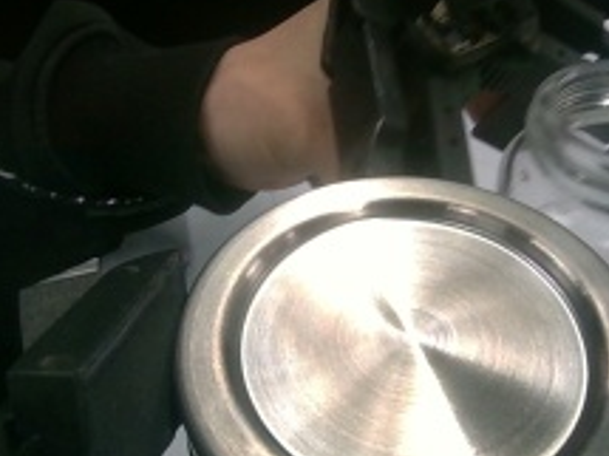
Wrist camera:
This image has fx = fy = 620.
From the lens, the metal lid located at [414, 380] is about 7.8 cm away.
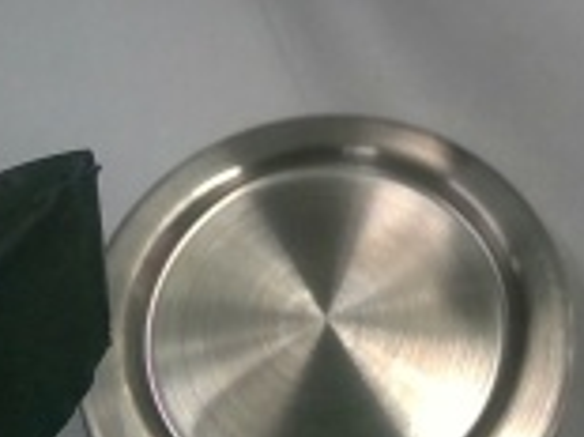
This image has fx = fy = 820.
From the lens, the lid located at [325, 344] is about 11.9 cm away.
